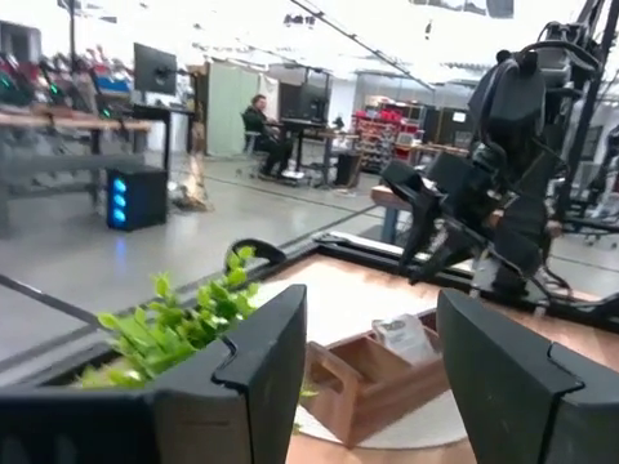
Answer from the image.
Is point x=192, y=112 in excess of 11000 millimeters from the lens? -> No
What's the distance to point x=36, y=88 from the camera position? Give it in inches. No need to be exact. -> Point x=36, y=88 sits about 139 inches away.
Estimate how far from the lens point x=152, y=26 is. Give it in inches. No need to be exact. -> Estimated at 199 inches.
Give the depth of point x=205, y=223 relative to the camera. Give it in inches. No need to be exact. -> Depth: 164 inches.
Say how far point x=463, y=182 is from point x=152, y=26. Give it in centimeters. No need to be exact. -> About 561 centimeters.
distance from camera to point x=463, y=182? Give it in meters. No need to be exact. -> Looks like 0.38 meters.
